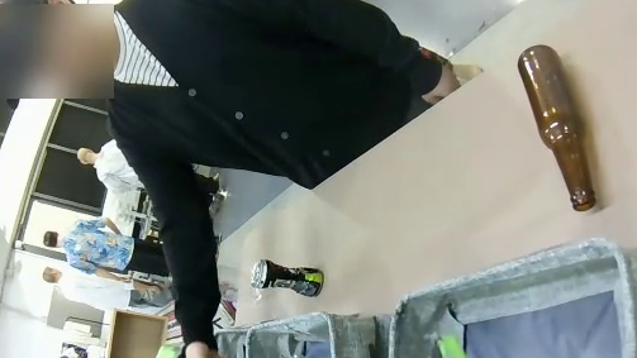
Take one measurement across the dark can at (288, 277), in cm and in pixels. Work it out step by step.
Physical size ≈ 13.3 cm
Endpoints: (252, 272), (322, 283)
Apparent size = √((322 − 252)² + (283 − 272)²) = 71 px
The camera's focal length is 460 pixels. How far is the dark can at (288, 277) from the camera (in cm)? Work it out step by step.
Depth = focal length × physical size / apparent size = 460 × 13.3 / 71 = 86.2 cm
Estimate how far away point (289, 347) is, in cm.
84.1
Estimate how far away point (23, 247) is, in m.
5.132
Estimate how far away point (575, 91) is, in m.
0.430
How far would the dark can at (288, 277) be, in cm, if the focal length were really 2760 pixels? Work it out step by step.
Depth = focal length × physical size / apparent size = 2760 × 13.3 / 71 = 517.0 cm
